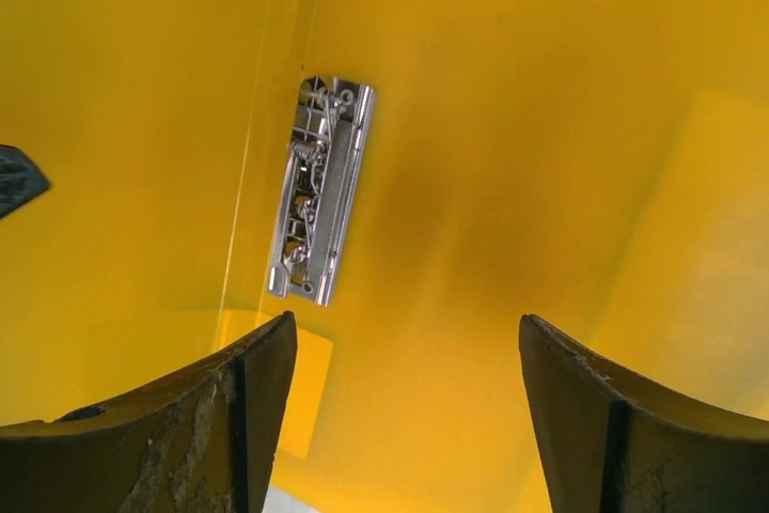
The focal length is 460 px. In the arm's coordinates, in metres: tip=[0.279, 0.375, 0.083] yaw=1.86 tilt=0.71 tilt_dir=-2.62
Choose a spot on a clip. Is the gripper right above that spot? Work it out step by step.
Clip: pixel (317, 193)
Where the gripper would land: (435, 280)
Gap right in the image ≈ -0.051 m
Gap up in the image ≈ 0.038 m
Image right, in the arm's axes = (cos(yaw), sin(yaw)) = (cos(1.86), sin(1.86)) = (-0.285, 0.958)
Image up, in the arm's axes = (-sin(yaw), cos(yaw)) = (-0.958, -0.285)
Move = gap right * image right + gap up * image up = -0.051 * (-0.285, 0.958) + 0.038 * (-0.958, -0.285) = (-0.022, -0.060) m
New position = tip + move = (0.279, 0.375) + (-0.022, -0.060) = (0.257, 0.315) m
Distance to move = sqrt((-0.022)^2 + (-0.060)^2) = 0.064 m
Lined up (within 0.02 m)? 0.064 >= 0.02, so no
